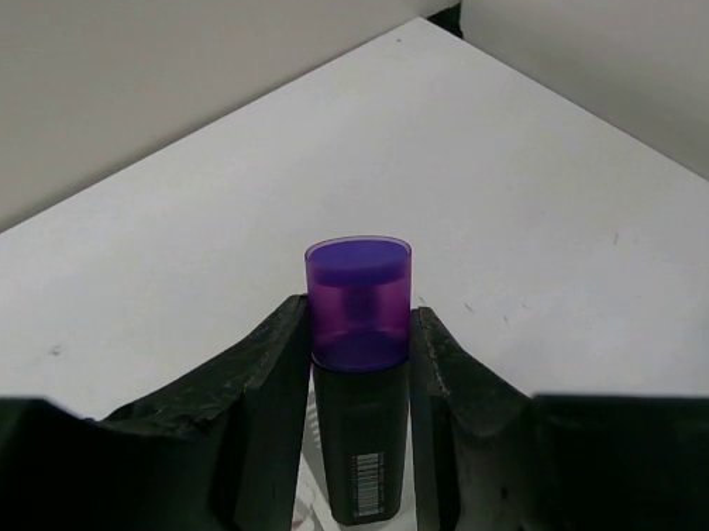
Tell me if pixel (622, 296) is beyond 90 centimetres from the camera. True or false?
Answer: False.
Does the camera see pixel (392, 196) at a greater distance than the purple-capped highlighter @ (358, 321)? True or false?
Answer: True.
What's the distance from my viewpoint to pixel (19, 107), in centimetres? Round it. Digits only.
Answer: 43
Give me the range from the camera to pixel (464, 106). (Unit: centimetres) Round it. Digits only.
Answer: 57
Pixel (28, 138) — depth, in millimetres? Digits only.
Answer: 456
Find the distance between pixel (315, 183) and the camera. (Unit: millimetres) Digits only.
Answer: 510
